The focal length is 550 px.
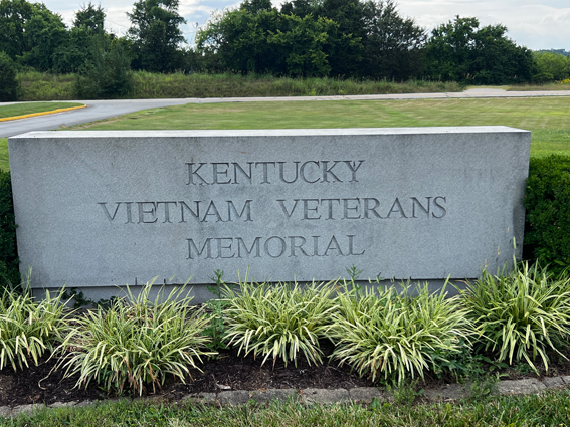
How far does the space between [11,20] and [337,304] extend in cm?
6055

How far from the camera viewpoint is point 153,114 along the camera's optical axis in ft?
63.9

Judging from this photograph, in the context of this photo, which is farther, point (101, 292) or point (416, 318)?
point (101, 292)

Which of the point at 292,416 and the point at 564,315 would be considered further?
the point at 564,315

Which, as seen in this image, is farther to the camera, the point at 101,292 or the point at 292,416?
the point at 101,292

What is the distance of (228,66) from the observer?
49479 millimetres

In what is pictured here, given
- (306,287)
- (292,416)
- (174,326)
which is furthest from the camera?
(306,287)

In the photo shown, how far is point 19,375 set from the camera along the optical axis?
3596 mm

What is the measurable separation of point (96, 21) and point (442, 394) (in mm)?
59874

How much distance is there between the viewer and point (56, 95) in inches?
1350

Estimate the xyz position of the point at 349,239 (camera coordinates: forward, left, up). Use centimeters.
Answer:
(469, -55, -22)

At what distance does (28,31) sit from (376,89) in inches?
1401

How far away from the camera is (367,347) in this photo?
3.54 metres

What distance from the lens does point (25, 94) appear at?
34191mm

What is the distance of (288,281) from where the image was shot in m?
4.76

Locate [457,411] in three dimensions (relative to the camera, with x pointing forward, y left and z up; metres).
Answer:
(2.98, -0.95, -1.08)

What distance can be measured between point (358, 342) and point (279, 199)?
1505mm

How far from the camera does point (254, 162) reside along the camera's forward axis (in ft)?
14.8

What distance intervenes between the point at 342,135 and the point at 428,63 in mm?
50333

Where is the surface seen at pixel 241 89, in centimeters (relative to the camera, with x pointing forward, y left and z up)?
(3630, 287, 820)

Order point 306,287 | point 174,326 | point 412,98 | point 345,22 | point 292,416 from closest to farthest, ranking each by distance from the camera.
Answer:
point 292,416, point 174,326, point 306,287, point 412,98, point 345,22

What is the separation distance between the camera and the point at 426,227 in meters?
4.70

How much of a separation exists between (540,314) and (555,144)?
730 centimetres
